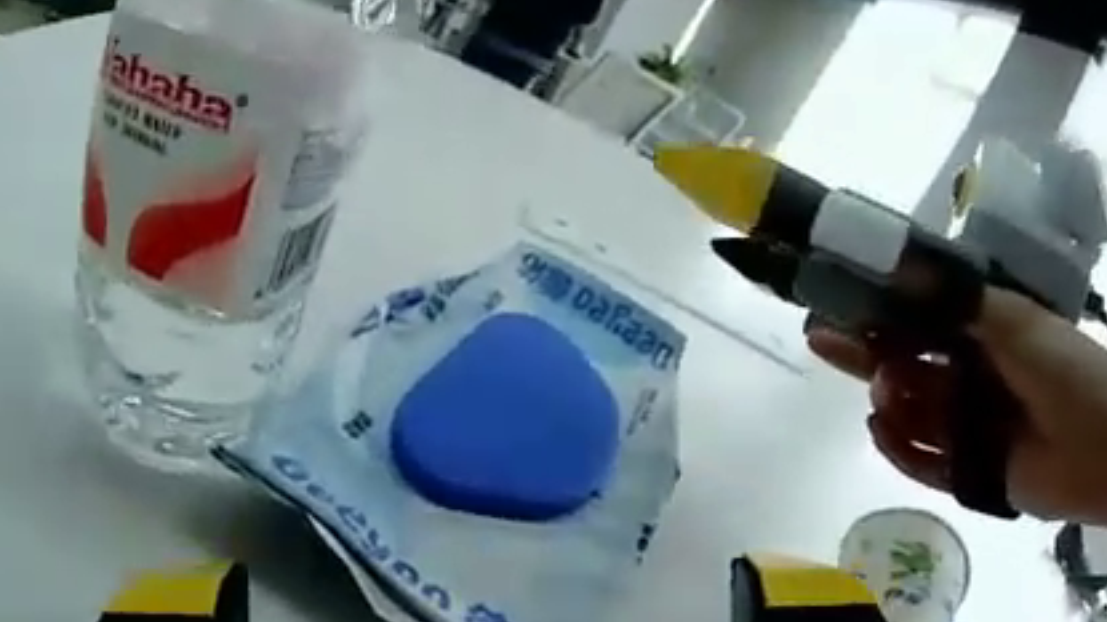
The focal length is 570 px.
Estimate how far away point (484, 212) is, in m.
0.374
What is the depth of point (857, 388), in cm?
49.7
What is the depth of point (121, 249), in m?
0.092
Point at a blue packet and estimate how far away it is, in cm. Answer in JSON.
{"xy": [516, 593], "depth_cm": 15.3}
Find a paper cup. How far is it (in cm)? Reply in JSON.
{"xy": [908, 553], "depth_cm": 15.4}
